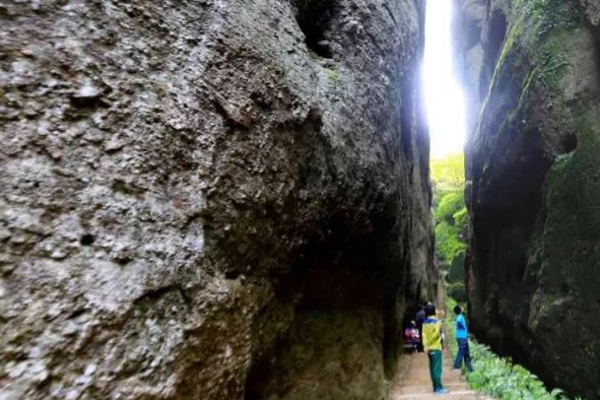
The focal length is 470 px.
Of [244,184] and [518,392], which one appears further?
[518,392]

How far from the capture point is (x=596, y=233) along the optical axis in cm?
904

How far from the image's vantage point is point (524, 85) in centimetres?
1188

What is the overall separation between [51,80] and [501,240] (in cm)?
1353

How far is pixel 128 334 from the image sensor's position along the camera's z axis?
3324 millimetres

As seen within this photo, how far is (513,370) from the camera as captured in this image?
1056cm

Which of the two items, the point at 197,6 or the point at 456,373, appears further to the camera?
the point at 456,373

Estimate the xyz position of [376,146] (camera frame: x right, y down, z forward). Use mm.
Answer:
(1233, -874, 7382)

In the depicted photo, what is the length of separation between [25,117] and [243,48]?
219 centimetres

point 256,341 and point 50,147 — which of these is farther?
point 256,341

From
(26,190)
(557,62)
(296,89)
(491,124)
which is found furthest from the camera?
(491,124)

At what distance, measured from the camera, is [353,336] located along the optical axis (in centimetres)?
793

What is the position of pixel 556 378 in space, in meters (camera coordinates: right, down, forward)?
(5.40, 3.69, 10.12)

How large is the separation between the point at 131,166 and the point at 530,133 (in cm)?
1070

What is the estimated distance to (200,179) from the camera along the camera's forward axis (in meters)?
4.04

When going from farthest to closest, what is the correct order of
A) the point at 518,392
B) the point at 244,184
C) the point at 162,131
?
the point at 518,392 → the point at 244,184 → the point at 162,131

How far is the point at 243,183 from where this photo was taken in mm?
4500

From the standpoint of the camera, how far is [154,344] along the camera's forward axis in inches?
137

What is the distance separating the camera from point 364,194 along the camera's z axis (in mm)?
7023

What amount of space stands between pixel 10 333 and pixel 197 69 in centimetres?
238

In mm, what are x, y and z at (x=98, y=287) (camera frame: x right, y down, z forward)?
(-1269, 530, 3192)

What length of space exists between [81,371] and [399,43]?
26.7 ft

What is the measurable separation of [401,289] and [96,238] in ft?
31.4
